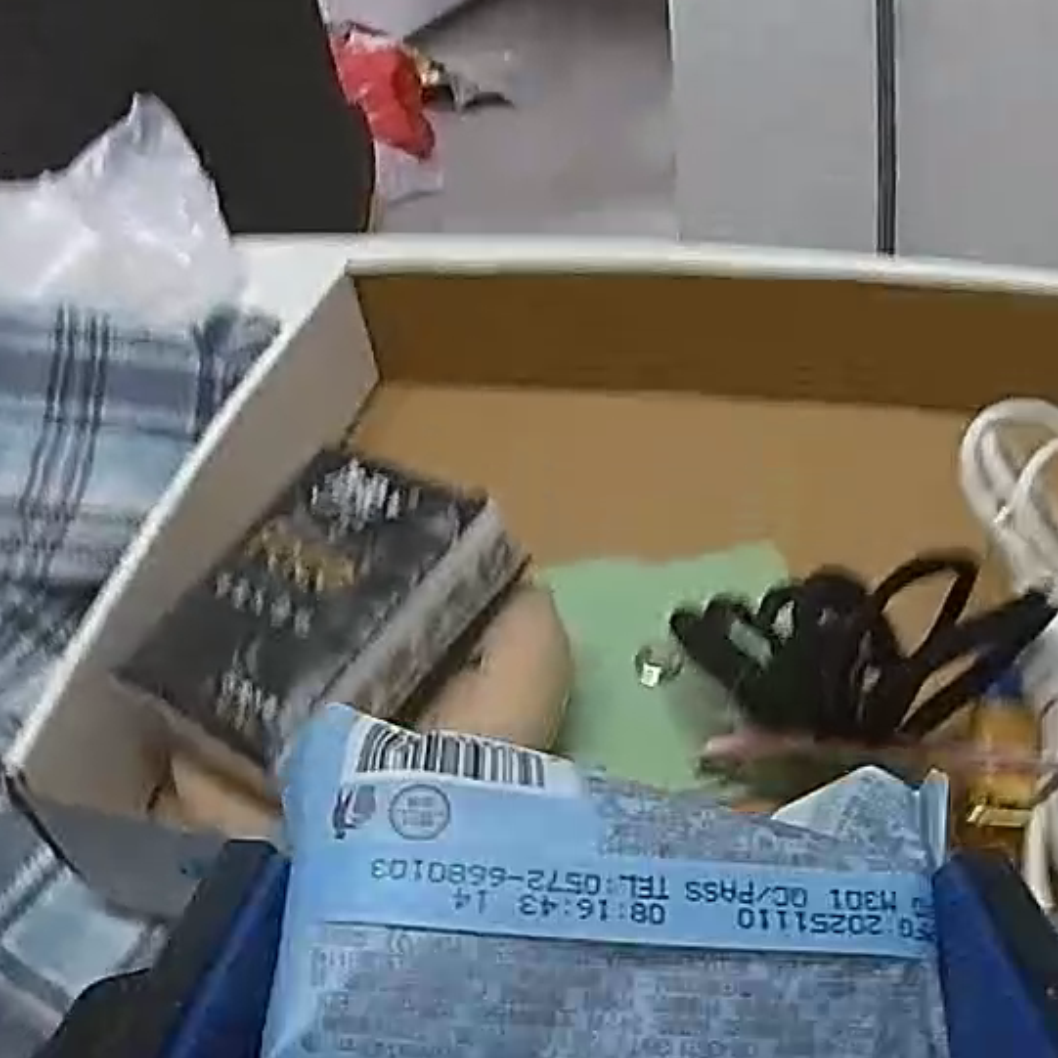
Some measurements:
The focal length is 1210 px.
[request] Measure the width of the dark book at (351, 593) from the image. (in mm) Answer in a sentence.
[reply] The dark book at (351, 593) has a width of 65 mm.
